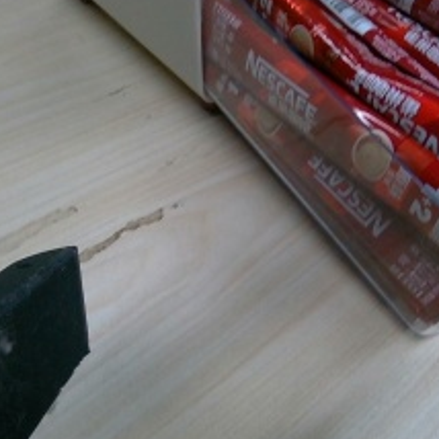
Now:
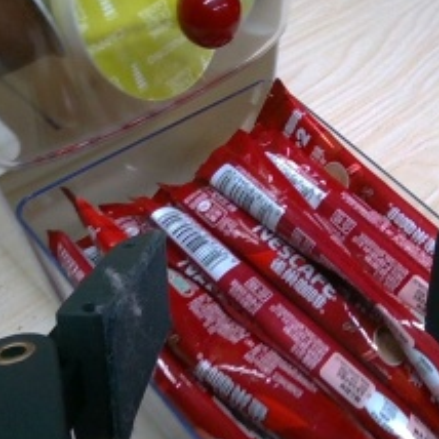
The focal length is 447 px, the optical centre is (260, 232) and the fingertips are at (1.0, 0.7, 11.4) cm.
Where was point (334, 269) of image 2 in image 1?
out of view
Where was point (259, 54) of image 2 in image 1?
out of view
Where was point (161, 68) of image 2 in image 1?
out of view
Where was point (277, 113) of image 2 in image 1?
out of view
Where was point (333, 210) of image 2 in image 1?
out of view
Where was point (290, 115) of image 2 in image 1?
out of view
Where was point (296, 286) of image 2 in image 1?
[428, 53]
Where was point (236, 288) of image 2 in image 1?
[378, 42]
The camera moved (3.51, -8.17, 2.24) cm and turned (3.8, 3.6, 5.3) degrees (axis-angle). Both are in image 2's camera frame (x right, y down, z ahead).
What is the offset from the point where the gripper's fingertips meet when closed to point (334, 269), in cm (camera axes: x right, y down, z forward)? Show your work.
Same point in image 1: out of view, so can't triangulate
Depth: about 14.9 cm
Right of the camera = (x - centre x) * depth / focal length = (334 - 260) * 14.9 / 447 = 2.5 cm
Down from the camera = (y - centre y) * depth / focal length = (269 - 232) * 14.9 / 447 = 1.2 cm
Offset = (right, down, depth) - fingertips = (2.5, 1.2, 14.9) - (1.0, 0.7, 11.4) = (1.5, 0.5, 3.5) cm
Would closing now pinch that exact spot? no
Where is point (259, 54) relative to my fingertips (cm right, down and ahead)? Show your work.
Same point in image 1: out of view, so can't triangulate
Depth: about 17.6 cm
Right of the camera = (x - centre x) * depth / focal length = (259 - 260) * 17.6 / 447 = 0.0 cm
Down from the camera = (y - centre y) * depth / focal length = (54 - 232) * 17.6 / 447 = -7.0 cm
Offset = (right, down, depth) - fingertips = (0.0, -7.0, 17.6) - (1.0, 0.7, 11.4) = (-1.0, -7.7, 6.2) cm
Would closing now pinch that exact spot? no
